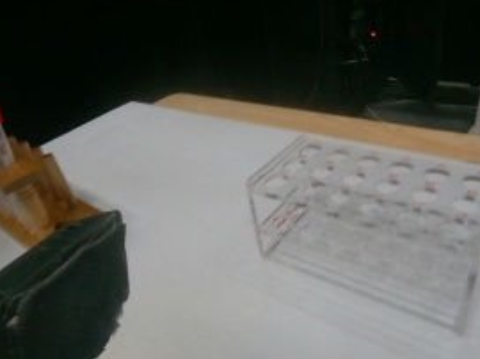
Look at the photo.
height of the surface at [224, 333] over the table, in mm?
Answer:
0
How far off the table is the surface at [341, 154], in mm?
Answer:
67
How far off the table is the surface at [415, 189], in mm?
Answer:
69
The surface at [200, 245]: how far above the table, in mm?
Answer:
0
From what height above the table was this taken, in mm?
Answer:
217
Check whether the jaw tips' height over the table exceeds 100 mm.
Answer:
Yes
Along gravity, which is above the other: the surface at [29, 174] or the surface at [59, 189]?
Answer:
surface at [29, 174]
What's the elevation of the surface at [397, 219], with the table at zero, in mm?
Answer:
67
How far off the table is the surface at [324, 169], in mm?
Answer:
69
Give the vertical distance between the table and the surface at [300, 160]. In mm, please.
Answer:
69
